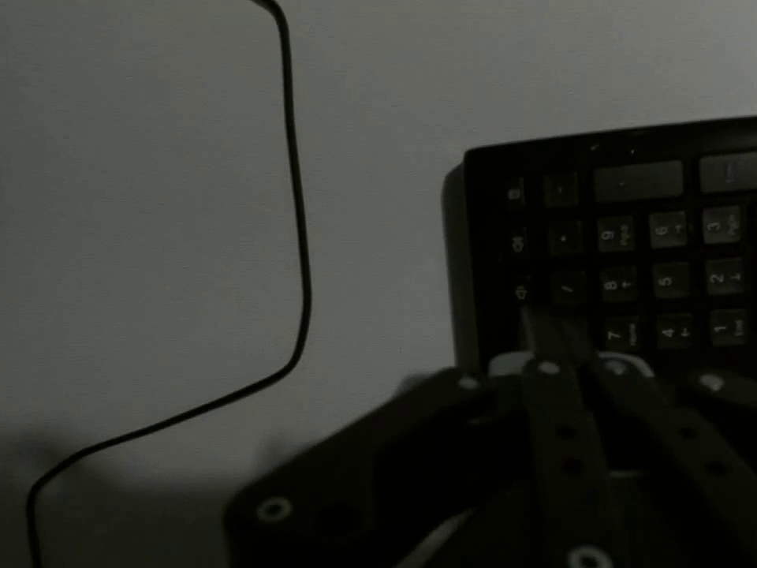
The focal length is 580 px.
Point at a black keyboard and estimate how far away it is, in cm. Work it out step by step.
Position in the image: (658, 227)
Edge pixels: (650, 127), (664, 372)
Size in pixels = √((664 - 650)² + (372 - 127)²) = 245 px
True size ≈ 9.3 cm
Distance = focal length × true size / size in pixels = 580 × 9.3 / 245 = 22.0 cm
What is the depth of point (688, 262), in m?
0.217
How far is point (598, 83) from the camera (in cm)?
23.9
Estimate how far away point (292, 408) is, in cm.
28.1
